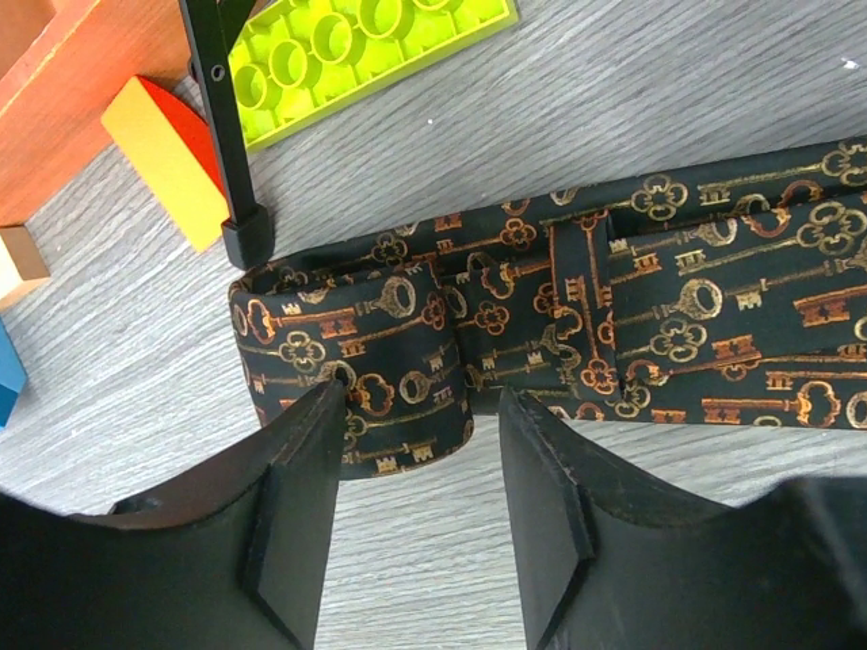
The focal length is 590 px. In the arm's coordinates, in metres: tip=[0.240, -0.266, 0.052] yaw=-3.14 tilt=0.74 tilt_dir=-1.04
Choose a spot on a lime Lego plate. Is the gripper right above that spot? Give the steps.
Lime Lego plate: at (323, 50)
Spot straight below the gripper: (417, 398)
Gap right in the picture: about -0.041 m
Gap up in the picture: about 0.089 m
Picture right, in the arm's axes = (cos(yaw), sin(yaw)) = (cos(-3.14), sin(-3.14)) = (-1.000, -0.002)
Picture up, in the arm's axes = (-sin(yaw), cos(yaw)) = (0.002, -1.000)
Move = gap right * picture right + gap up * picture up = -0.041 * (-1.000, -0.002) + 0.089 * (0.002, -1.000) = (0.041, -0.089) m
New position = tip + move = (0.240, -0.266) + (0.041, -0.089) = (0.281, -0.355) m
Length of the move = sqrt(0.041^2 + (-0.089)^2) = 0.098 m
Lined up (within 0.02 m)? 0.098 >= 0.02, so no
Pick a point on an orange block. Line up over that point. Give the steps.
Orange block: at (156, 127)
Spot straight below the gripper: (417, 398)
Gap right in the picture: about -0.101 m
Gap up in the picture: about 0.069 m
Picture right, in the arm's axes = (cos(yaw), sin(yaw)) = (cos(-3.14), sin(-3.14)) = (-1.000, -0.002)
Picture up, in the arm's axes = (-sin(yaw), cos(yaw)) = (0.002, -1.000)
Move = gap right * picture right + gap up * picture up = -0.101 * (-1.000, -0.002) + 0.069 * (0.002, -1.000) = (0.101, -0.069) m
New position = tip + move = (0.240, -0.266) + (0.101, -0.069) = (0.341, -0.335) m
Length of the move = sqrt(0.101^2 + (-0.069)^2) = 0.122 m
Lined up to begin with (within 0.02 m)? 0.122 >= 0.02, so no
